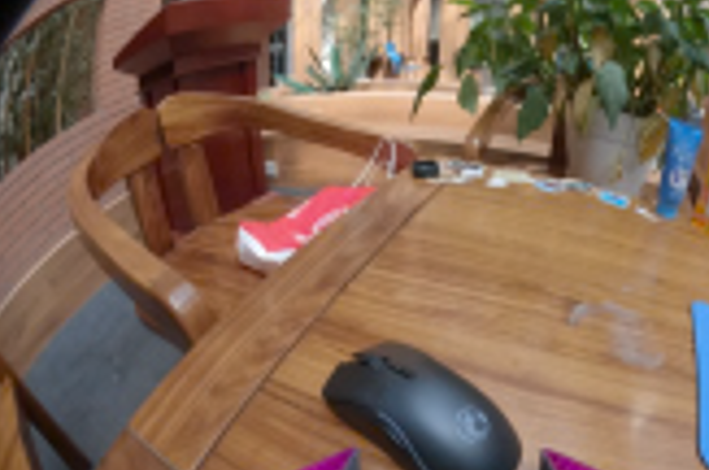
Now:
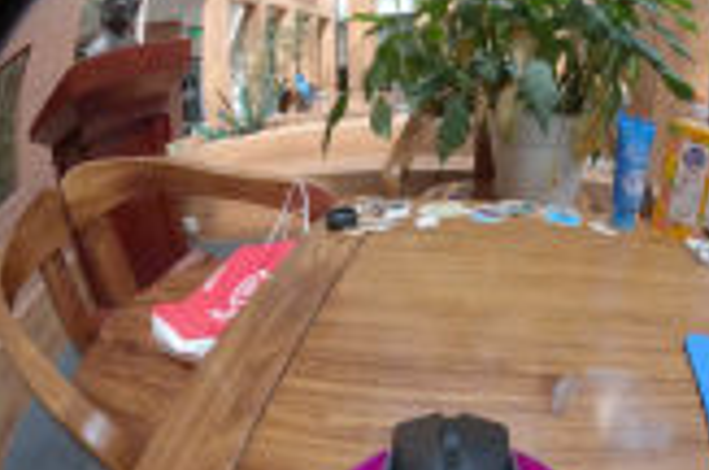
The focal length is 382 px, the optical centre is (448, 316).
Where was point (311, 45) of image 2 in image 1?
[403, 16]
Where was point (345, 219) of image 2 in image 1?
[428, 170]
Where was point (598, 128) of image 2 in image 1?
[662, 131]
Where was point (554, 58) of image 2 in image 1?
[631, 63]
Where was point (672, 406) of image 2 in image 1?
[667, 344]
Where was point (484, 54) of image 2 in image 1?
[567, 50]
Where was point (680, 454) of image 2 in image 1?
[666, 377]
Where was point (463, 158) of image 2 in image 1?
[540, 144]
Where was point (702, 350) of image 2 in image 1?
[706, 315]
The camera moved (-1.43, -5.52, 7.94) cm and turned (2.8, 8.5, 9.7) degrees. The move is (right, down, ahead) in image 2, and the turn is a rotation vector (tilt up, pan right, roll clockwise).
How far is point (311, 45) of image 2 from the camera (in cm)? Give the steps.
Match in image 1: (403, 16)
Lens distortion: too large to triangulate
Depth by eye ~ 503.7 cm
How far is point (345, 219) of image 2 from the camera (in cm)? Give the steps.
Match in image 1: (428, 170)
Lens distortion: too large to triangulate
Depth by eye ~ 45.5 cm
